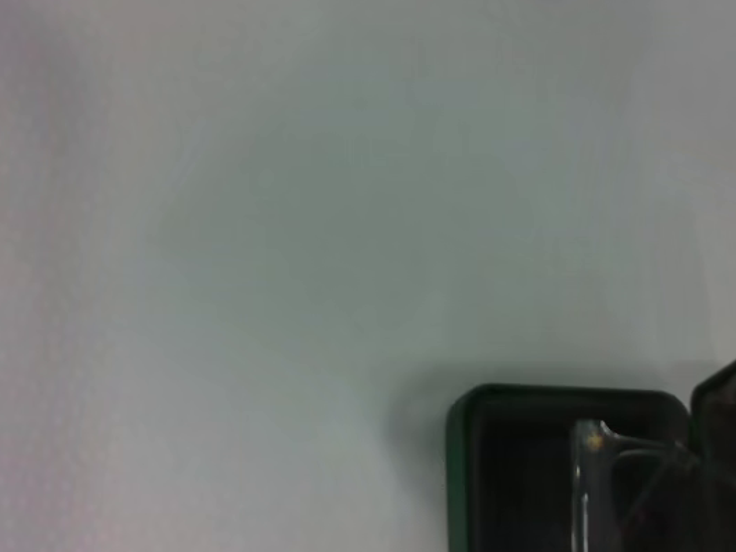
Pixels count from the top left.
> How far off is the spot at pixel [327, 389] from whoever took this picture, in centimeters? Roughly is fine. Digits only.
23
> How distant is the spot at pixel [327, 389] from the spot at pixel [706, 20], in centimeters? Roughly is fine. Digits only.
20
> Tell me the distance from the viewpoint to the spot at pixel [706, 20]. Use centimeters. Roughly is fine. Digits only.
31
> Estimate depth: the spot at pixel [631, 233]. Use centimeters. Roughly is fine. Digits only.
27
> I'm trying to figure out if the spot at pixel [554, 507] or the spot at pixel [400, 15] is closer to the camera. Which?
spot at pixel [554, 507]
